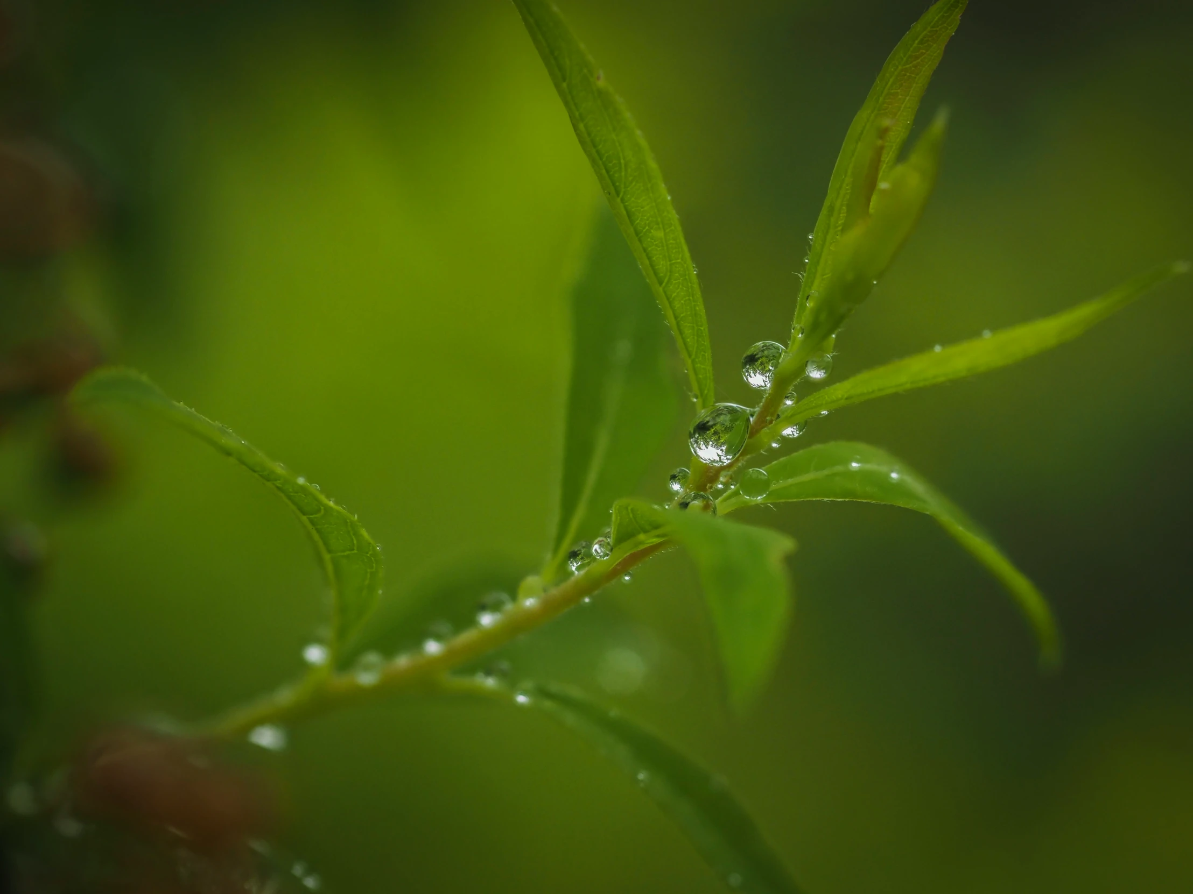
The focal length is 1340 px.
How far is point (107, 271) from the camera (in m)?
0.13
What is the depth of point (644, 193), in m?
0.08
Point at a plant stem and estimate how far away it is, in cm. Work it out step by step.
Position in the image: (423, 665)
Edges: (198, 733), (667, 544)
Size in pixels = sqrt((667 - 198)^2 + (733 - 544)^2) = 506 px
True size: about 3.4 cm
Distance = focal length * true size / size in pixels = 1340 * 3.4 / 506 = 9.0 cm
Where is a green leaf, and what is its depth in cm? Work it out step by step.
Position in the image: (611, 390)
Edges: (550, 580), (611, 214)
Size in pixels = sqrt((611 - 550)^2 + (580 - 214)^2) = 371 px
True size: about 2.7 cm
Distance = focal length * true size / size in pixels = 1340 * 2.7 / 371 = 9.8 cm
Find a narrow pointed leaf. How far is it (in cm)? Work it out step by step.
Position in the image: (977, 349)
Edges: (777, 425), (1185, 271)
Size in pixels = sqrt((1185 - 777)^2 + (425 - 271)^2) = 436 px
True size: about 2.5 cm
Distance = focal length * true size / size in pixels = 1340 * 2.5 / 436 = 7.7 cm
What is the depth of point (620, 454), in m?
0.10
